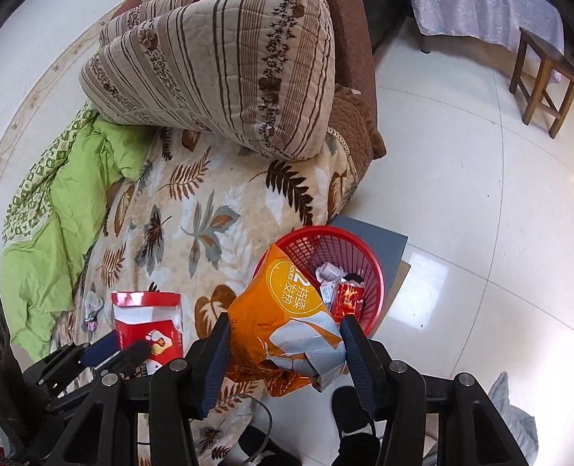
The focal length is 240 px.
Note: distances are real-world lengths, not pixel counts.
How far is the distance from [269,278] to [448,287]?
0.75 m

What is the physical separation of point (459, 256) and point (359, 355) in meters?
0.79

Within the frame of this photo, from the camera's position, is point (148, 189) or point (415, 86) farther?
point (415, 86)

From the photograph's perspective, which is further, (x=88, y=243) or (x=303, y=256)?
(x=88, y=243)

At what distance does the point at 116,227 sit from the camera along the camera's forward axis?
63.2 cm

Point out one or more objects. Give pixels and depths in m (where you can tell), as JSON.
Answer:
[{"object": "crumpled orange-and-silver foil pouch", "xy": [283, 317], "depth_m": 0.101}, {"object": "red mesh basket", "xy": [374, 274]}]

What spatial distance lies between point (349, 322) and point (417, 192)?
83.4 centimetres

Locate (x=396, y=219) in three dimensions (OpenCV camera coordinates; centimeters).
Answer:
(37.4, -5.2, 77.7)

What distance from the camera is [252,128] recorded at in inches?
14.01

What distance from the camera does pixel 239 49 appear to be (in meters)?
0.24

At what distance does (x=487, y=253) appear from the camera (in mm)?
619

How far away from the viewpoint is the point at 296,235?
0.40 m

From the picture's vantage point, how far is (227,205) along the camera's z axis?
1.581 feet

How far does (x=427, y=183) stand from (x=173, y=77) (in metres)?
0.85

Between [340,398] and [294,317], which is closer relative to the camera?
[294,317]

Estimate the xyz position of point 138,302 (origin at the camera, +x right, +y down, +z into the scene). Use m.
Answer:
(-0.123, 0.055, 0.168)

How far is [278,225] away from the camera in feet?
1.44

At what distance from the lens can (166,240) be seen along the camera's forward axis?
20.41 inches
